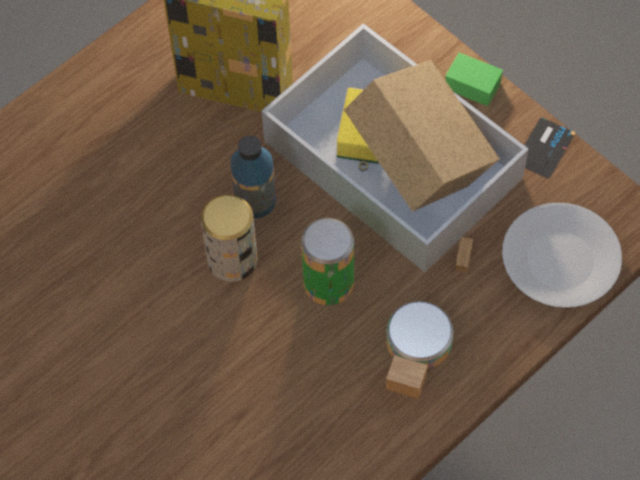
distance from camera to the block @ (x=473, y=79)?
223 centimeters
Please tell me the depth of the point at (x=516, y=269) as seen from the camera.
210 centimeters
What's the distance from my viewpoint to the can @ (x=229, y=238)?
201 centimeters
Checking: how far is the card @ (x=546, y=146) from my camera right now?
221 centimeters
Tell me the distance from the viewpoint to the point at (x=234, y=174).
209 centimeters
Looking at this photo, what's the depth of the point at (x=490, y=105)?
225 centimeters
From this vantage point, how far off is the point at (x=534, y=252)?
213 centimeters
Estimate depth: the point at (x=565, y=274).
211 centimeters
